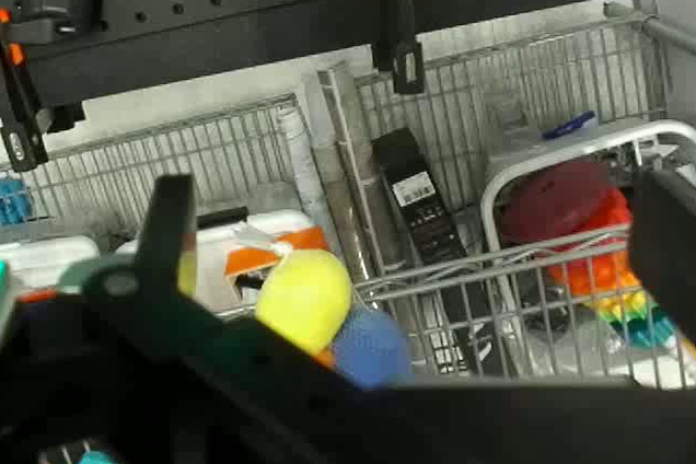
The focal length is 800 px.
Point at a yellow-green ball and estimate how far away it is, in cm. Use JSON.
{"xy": [305, 292], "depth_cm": 58.3}
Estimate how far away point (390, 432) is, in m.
0.073
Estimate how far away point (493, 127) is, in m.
1.203
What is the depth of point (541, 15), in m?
1.280
